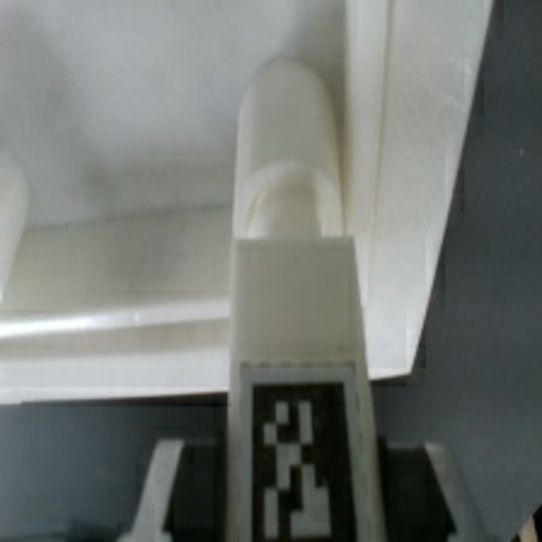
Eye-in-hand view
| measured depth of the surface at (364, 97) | 9.4 cm. |
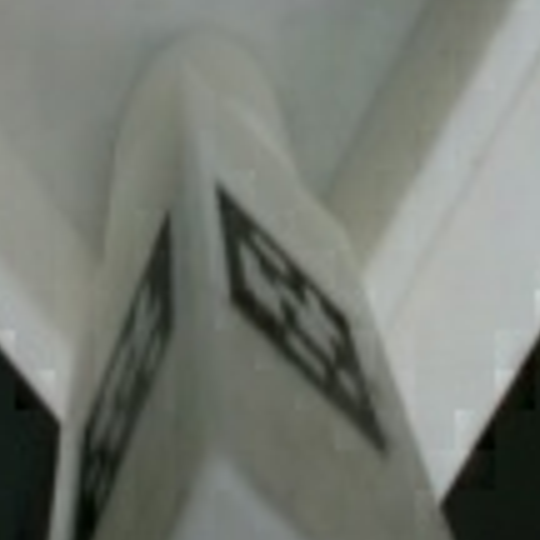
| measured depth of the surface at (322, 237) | 11.5 cm. |
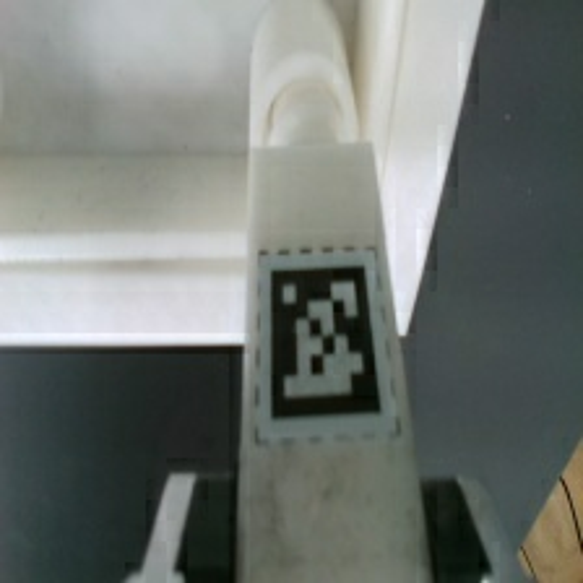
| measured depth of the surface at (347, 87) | 12.3 cm. |
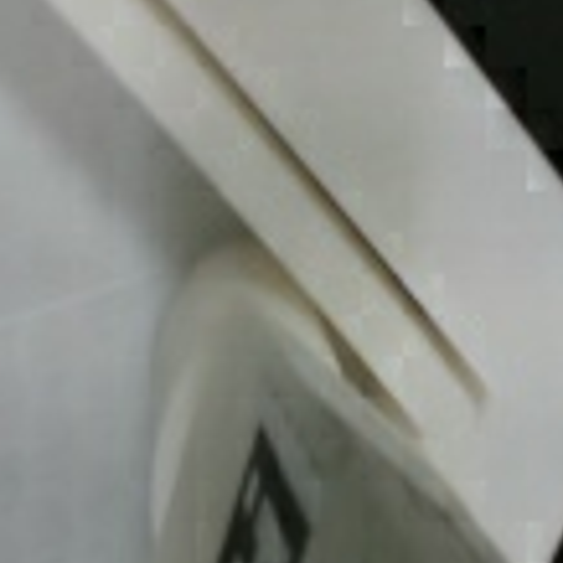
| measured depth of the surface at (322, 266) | 12.0 cm. |
